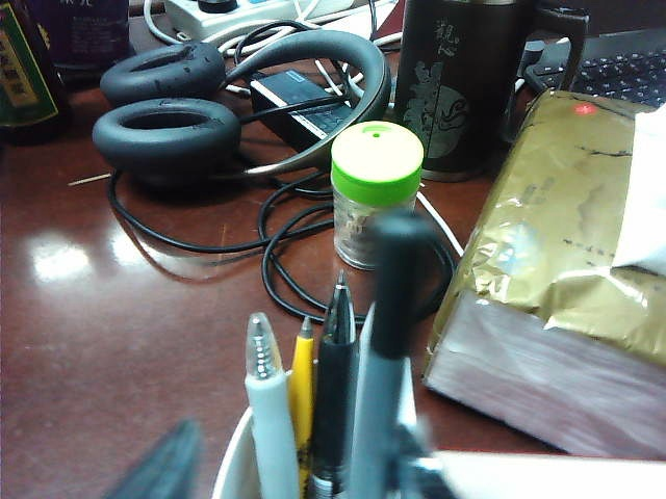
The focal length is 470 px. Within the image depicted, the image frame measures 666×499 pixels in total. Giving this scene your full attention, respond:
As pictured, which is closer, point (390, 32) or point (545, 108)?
point (545, 108)

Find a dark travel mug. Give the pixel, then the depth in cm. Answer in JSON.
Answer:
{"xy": [459, 82], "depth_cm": 31.0}

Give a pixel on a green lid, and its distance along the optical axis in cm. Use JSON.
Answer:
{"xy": [375, 191], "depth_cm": 24.8}

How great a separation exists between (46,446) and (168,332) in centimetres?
7.7

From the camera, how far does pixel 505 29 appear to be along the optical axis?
288 millimetres

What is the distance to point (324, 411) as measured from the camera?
5.22 inches

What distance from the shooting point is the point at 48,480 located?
21.3cm

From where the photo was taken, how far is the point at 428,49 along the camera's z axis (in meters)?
0.304

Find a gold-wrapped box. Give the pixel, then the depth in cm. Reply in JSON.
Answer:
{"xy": [562, 239], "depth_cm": 19.2}

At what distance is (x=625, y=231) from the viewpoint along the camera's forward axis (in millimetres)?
189

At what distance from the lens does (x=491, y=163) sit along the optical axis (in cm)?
37.4

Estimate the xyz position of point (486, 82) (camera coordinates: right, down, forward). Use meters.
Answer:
(0.096, -0.108, 0.311)

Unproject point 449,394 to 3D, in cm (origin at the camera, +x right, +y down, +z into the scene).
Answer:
(5.4, 7.2, 23.1)

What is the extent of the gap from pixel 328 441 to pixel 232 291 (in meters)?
0.169

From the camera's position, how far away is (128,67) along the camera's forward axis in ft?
1.259

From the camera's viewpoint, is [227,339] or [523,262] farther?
[227,339]

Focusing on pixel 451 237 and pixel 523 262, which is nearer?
pixel 523 262

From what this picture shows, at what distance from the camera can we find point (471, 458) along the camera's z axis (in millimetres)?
136

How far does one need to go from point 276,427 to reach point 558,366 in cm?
11.9

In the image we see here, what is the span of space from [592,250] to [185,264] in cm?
23.0
